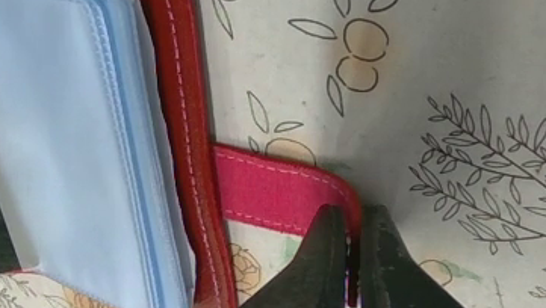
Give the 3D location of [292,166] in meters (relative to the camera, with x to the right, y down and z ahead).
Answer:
(0.005, 0.003, 0.152)

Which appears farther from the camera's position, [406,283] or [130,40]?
[130,40]

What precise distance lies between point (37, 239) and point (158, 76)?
0.075m

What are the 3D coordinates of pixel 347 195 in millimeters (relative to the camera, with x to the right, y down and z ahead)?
(17, 9, 148)

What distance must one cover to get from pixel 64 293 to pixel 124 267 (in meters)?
0.056

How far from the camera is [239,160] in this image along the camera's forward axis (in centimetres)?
15.8

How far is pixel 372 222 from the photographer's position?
0.128 m

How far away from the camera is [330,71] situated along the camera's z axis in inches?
5.37

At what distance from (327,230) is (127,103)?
5.6 cm

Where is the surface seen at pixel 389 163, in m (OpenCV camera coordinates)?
(0.026, 0.002, 0.141)

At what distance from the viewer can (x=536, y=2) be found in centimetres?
11.0

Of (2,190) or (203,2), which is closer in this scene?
(203,2)

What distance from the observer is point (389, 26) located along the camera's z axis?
12.5cm

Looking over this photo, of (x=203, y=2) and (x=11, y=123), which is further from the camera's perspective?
(x=11, y=123)

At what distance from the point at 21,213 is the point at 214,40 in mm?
87

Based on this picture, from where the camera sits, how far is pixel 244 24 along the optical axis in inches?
5.52

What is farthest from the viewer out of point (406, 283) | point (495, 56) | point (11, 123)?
point (11, 123)

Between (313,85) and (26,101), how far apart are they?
2.88 inches

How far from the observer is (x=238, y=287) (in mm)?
186

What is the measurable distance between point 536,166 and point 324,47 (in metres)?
0.049

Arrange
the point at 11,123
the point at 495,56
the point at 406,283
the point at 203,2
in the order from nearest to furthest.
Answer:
1. the point at 406,283
2. the point at 495,56
3. the point at 203,2
4. the point at 11,123

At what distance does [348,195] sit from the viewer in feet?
0.484

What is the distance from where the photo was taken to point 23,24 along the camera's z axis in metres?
0.153
